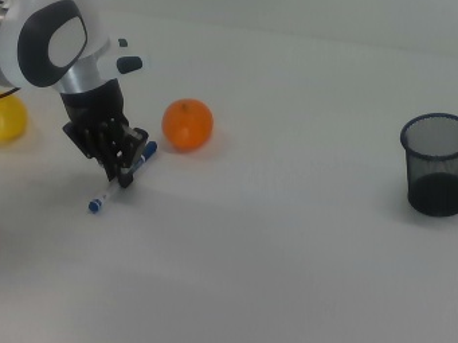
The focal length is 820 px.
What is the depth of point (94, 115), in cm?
105.0
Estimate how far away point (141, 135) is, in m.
1.08
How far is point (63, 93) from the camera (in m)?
1.05
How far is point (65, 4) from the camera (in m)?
0.94
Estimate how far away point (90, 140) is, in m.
1.11
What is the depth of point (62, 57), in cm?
92.2
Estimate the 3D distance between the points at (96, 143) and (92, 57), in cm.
15.6
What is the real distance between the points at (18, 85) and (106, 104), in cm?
15.3
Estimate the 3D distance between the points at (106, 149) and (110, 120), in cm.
5.3
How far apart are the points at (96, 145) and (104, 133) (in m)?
0.04
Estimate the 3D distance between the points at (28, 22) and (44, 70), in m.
0.06
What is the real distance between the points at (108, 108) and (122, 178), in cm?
12.9
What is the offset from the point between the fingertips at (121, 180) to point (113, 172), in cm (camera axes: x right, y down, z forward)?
-1.0, -1.2, -0.6
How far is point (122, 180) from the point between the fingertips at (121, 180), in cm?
2.1
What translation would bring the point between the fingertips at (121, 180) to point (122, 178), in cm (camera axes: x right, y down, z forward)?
0.6, -0.6, -2.1
